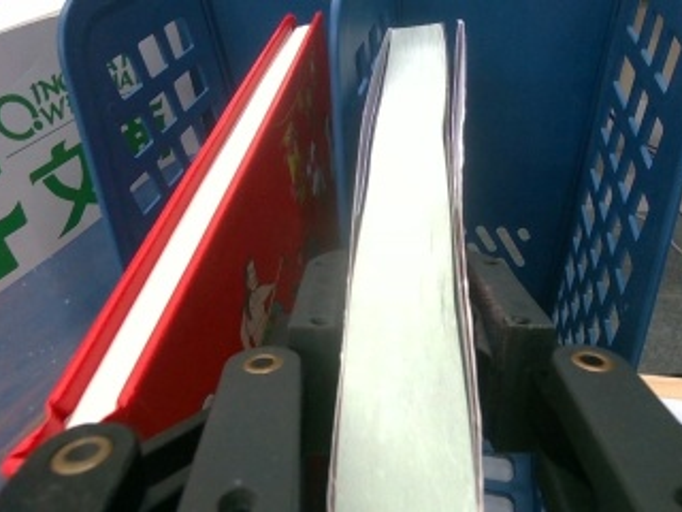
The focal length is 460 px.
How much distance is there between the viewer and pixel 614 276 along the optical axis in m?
0.144

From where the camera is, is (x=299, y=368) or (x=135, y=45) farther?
(x=135, y=45)

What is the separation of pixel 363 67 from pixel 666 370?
1.205 metres

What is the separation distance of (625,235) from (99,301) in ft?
0.687

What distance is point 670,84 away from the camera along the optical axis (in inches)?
4.37

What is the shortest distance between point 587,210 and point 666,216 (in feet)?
0.286

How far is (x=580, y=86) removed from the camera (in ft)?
0.599

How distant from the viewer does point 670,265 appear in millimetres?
1242

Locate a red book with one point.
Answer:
(231, 257)

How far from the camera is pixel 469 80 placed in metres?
0.194

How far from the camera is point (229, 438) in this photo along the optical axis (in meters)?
0.055

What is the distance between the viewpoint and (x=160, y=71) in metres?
0.180

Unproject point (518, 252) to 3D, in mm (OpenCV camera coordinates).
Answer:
(97, -2, 249)

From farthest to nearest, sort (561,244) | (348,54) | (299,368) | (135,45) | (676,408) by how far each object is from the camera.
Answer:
(676,408), (561,244), (135,45), (348,54), (299,368)

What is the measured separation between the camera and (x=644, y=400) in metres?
0.057

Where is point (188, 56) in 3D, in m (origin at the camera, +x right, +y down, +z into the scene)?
(-0.061, -0.081, 0.189)

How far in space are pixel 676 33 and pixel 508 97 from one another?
86 millimetres

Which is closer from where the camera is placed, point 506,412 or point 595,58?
point 506,412
